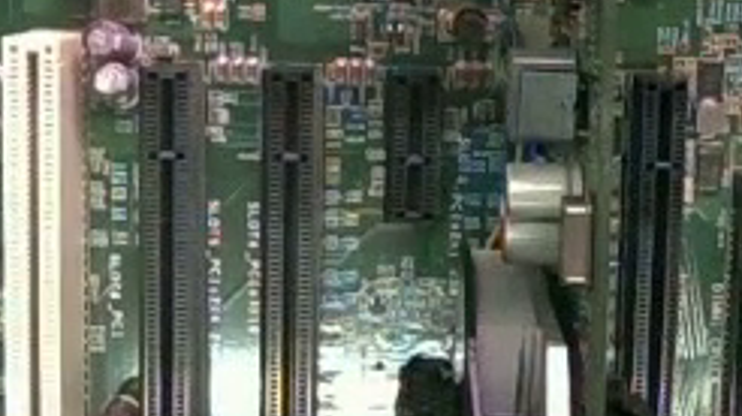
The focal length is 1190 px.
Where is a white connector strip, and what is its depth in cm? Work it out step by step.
Pixel: (46, 242)
Opposite edges: (3, 291), (84, 290)
Size in the image = √((84 − 3)² + (291 − 290)²) = 81 px
True size ≈ 1.3 cm
Distance from the camera = focal length × true size / size in the image = 1190 × 1.3 / 81 = 19.1 cm
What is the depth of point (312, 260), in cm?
20.5
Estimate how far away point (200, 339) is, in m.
0.21
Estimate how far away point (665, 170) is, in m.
0.20
